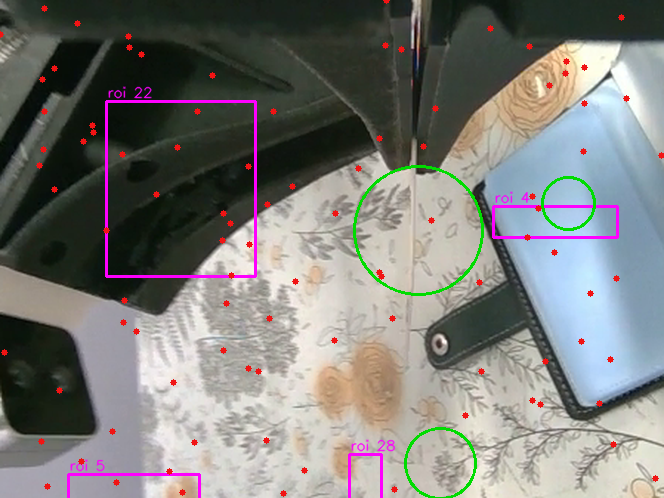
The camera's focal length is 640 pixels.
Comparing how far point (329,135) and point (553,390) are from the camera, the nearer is point (329,135).
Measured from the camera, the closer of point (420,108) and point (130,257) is point (420,108).
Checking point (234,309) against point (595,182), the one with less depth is point (595,182).
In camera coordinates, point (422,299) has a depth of 30.2 cm.
